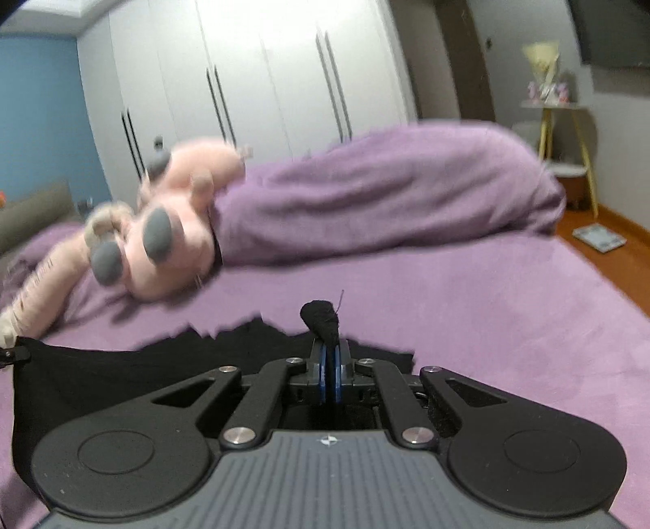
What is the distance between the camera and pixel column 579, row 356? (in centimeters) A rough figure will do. 21
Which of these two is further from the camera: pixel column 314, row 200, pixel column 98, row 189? pixel column 98, row 189
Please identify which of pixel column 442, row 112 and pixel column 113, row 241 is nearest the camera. pixel column 113, row 241
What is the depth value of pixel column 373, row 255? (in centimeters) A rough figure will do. 49
